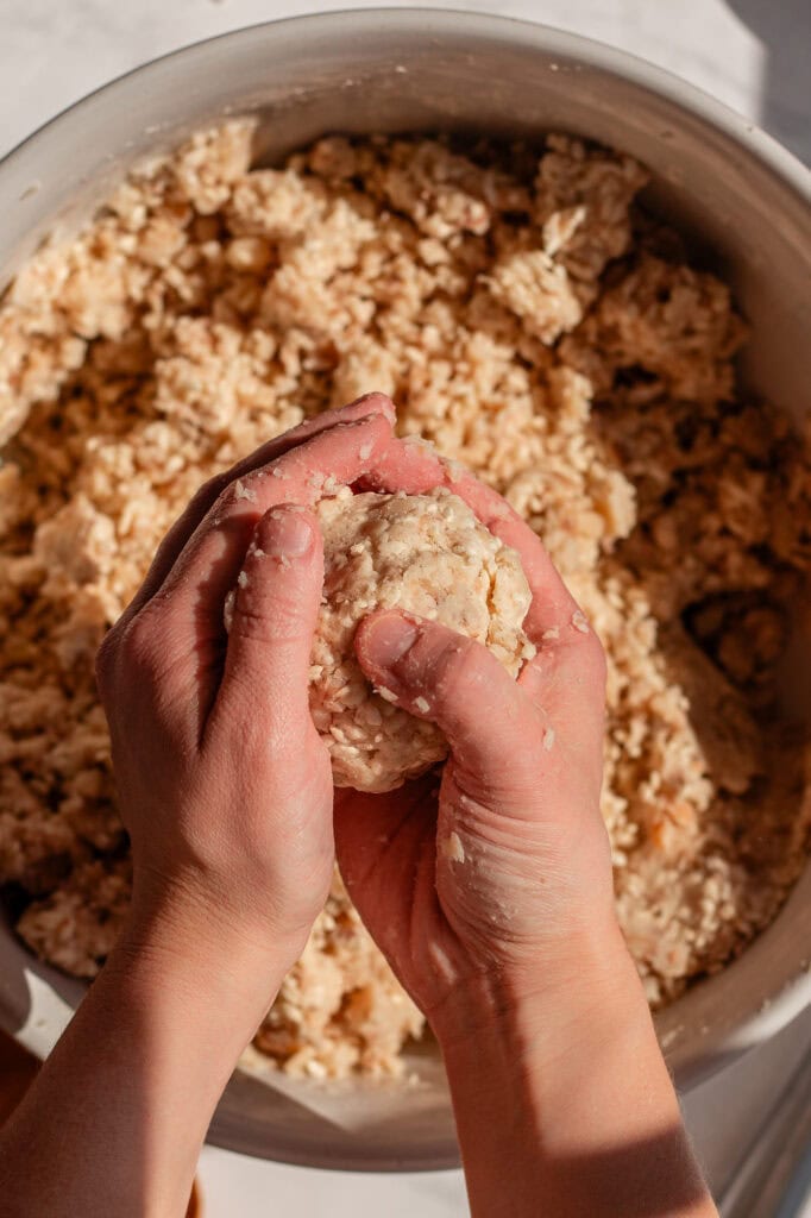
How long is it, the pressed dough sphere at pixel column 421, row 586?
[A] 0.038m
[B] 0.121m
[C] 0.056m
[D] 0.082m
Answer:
[D]
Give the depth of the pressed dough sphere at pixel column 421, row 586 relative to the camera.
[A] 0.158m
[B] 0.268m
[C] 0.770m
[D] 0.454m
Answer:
[D]
